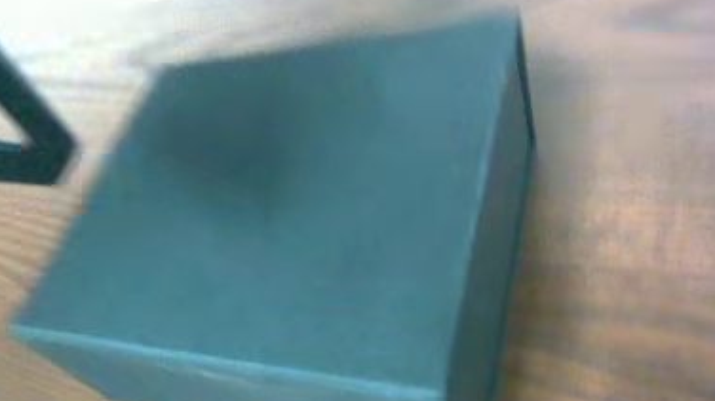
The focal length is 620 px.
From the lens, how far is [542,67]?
0.39 m

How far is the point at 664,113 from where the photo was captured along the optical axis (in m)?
0.34

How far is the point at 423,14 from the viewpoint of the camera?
1.493ft

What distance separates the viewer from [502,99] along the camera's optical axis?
25.3 centimetres

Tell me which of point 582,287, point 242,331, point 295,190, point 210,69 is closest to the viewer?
point 242,331

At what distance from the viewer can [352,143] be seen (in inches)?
10.22

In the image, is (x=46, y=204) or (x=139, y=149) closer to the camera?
(x=139, y=149)

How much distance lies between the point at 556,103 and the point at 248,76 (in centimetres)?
16.9

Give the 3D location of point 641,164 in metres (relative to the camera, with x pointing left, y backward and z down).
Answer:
(-0.134, -0.322, -0.016)

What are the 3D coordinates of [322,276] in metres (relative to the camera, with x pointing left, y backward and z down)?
(0.013, -0.220, 0.027)

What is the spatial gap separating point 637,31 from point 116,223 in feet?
0.99

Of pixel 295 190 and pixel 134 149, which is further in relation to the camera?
pixel 134 149

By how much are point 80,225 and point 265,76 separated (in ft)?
0.39

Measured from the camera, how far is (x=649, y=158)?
1.058ft

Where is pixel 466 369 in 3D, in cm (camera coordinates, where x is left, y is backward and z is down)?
(-3.5, -20.9, 5.6)

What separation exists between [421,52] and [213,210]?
0.12 metres

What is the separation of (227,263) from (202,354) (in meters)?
0.04

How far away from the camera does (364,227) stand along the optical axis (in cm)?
22.9

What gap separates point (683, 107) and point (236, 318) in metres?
0.25

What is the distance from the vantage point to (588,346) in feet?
0.89

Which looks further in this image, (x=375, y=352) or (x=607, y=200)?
(x=607, y=200)

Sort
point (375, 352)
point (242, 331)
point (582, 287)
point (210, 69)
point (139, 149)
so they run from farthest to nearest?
point (210, 69)
point (139, 149)
point (582, 287)
point (242, 331)
point (375, 352)

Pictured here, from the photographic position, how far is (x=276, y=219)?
245 mm
